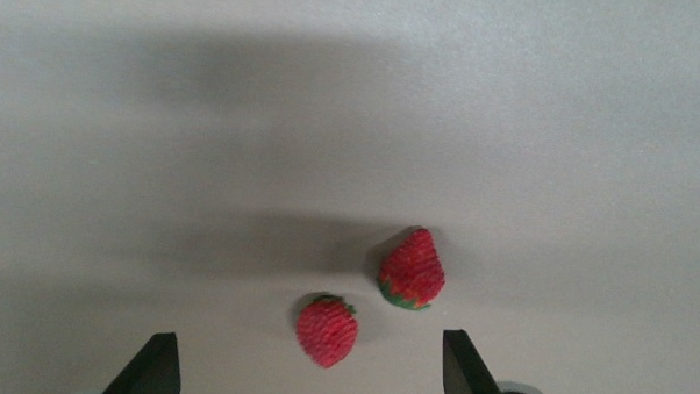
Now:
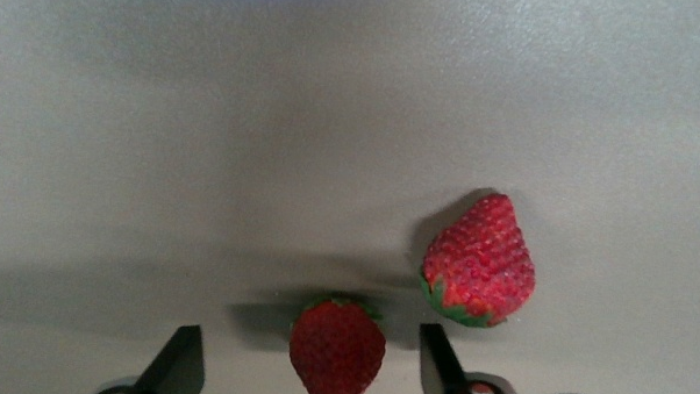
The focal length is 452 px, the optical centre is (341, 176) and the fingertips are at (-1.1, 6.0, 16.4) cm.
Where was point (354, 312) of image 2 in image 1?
[337, 305]
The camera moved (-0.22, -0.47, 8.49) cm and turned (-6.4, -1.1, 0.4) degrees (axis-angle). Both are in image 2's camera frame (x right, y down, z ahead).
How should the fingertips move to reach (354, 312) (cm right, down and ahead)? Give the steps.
Same point in image 1: (337, 305)
Lens distortion: small
Corrected for the turn = (337, 305) rotated by (6.4, 1.1, -0.4) degrees = (346, 252)
Shift in y = 252 − 312 = -60 px
Pixels from centre = 252 − 176 = 76 px
Depth = (focal length × move down − pixels from centre × move ahead) ÷ shift = (452 × (-0.47) − 76 × 8.49) ÷ (-60) = (-212.44 − 645.24) ÷ (-60) = -857.68 ÷ (-60) = 14.3 cm
Right of the camera = (x − centre x) × depth ÷ focal length = (354 − 341) × 14.3 ÷ 452 = 0.4 cm
Down from the camera = (y − centre y) × depth ÷ focal length = (312 − 176) × 14.3 ÷ 452 = 4.3 cm
Offset = (right, down, depth) − fingertips = (0.4, 4.3, 14.3) − (-1.1, 6.0, 16.4) = (1.5, -1.7, -2.1) cm
Between the fingers? no
